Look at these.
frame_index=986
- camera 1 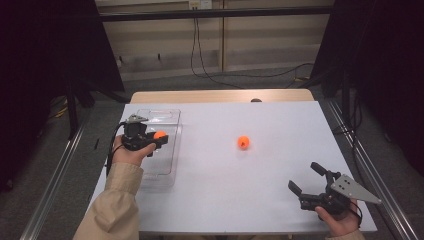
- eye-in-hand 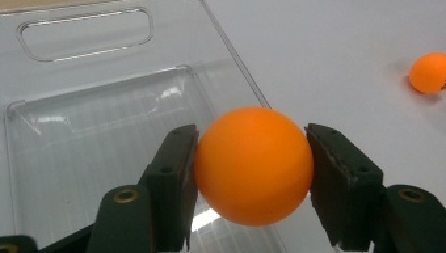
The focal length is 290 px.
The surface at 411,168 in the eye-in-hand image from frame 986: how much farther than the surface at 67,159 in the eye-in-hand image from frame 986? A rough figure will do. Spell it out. Four centimetres
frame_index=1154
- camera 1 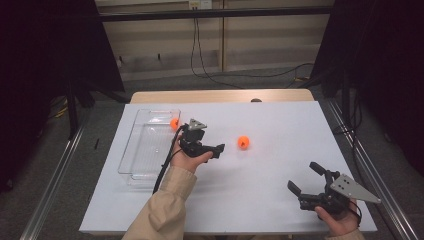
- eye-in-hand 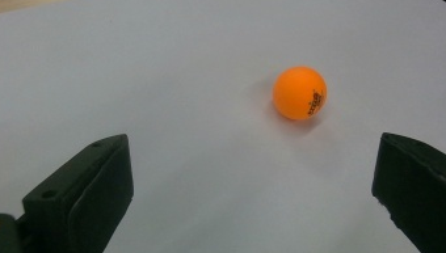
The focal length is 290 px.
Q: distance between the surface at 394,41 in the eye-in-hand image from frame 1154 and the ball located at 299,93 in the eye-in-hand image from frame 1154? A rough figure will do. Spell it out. Nineteen centimetres
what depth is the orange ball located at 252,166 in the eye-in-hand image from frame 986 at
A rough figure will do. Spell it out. Seven centimetres
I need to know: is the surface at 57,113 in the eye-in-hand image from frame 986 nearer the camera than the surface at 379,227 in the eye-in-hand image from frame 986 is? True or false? False
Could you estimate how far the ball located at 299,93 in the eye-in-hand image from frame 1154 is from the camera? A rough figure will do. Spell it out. Twenty centimetres
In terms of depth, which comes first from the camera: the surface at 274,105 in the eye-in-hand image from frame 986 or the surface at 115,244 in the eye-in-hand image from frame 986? The surface at 115,244 in the eye-in-hand image from frame 986
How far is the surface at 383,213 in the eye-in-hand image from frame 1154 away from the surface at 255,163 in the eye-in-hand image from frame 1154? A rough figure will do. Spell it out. Nine centimetres
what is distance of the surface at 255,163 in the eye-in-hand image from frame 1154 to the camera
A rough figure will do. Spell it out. Twenty centimetres
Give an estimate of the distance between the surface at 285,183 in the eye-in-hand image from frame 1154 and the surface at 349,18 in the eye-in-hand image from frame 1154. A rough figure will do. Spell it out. Twenty-three centimetres
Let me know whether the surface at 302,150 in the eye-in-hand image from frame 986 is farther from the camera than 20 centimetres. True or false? False
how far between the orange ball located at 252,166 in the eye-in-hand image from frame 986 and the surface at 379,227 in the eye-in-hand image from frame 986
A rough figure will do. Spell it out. Three centimetres
